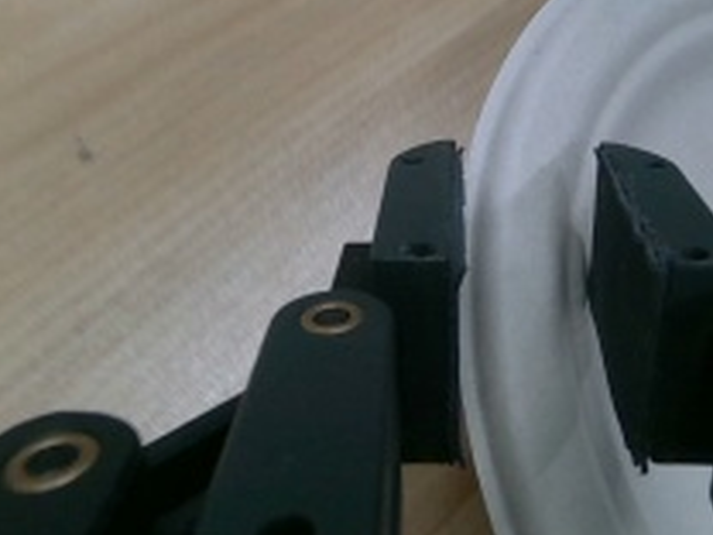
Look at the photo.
1. Measure the straight-line distance from the surface at 704,156 to the surface at 310,162. A rough figure will do.
Just about 82 mm.
2. Identify the one closer to the camera: the surface at 358,327 or the surface at 485,324.
The surface at 358,327 is the nearer one.
3. How much more distant from the viewpoint is the surface at 704,156 than the surface at 382,252? A rough figure will do.
Roughly 62 mm farther from the camera.
4. What's the depth of the surface at 162,258 in this frame? A rough figure will do.
Somewhere near 142 mm.
5. Distance of the surface at 615,444 relative to the surface at 162,258? A rough figure will do.
It's about 85 mm.
6. Where along the depth axis is the surface at 310,162, counting from the camera? A rough figure will do.
Approximately 148 mm.
7. Distance of the surface at 615,444 from the lens? A rough figure will do.
The camera is 108 mm from the surface at 615,444.
